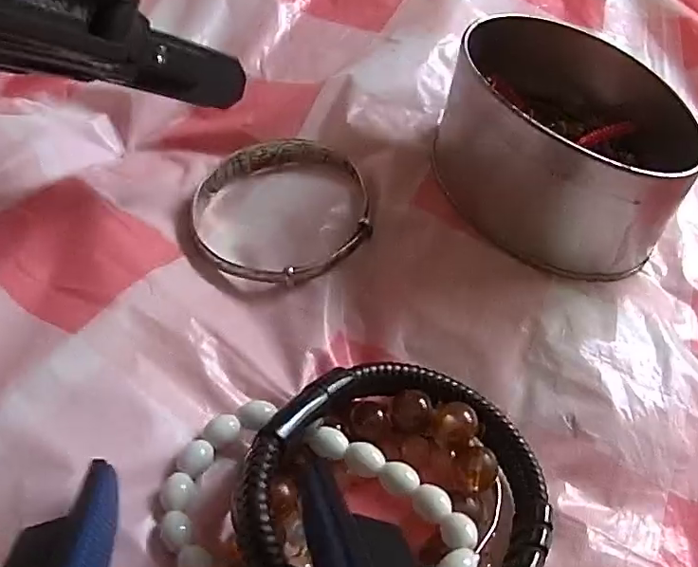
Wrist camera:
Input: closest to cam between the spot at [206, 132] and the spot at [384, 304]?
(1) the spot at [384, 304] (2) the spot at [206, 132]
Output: (1) the spot at [384, 304]
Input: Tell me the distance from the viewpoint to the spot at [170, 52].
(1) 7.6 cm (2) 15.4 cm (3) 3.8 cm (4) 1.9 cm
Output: (2) 15.4 cm
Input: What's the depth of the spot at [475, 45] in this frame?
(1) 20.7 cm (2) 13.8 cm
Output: (1) 20.7 cm
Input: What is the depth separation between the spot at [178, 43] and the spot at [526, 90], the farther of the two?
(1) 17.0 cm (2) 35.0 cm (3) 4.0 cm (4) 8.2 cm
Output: (4) 8.2 cm
